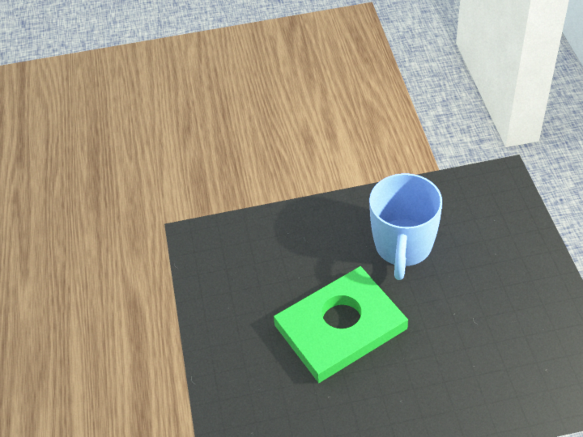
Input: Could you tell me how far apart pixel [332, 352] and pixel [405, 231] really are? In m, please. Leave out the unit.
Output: 0.149
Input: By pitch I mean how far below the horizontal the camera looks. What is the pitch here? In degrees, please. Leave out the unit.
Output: 51
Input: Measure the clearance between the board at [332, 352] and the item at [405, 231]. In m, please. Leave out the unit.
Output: 0.020
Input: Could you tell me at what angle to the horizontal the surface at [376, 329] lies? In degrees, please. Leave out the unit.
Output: 0
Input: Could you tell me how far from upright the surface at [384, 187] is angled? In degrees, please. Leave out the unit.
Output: 1
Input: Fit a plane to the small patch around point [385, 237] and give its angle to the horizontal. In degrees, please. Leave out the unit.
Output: 87
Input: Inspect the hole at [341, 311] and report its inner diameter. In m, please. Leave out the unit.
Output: 0.043
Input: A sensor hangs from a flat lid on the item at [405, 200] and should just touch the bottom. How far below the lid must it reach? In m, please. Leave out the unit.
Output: 0.071
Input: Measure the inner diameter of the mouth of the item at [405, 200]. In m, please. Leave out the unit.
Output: 0.074
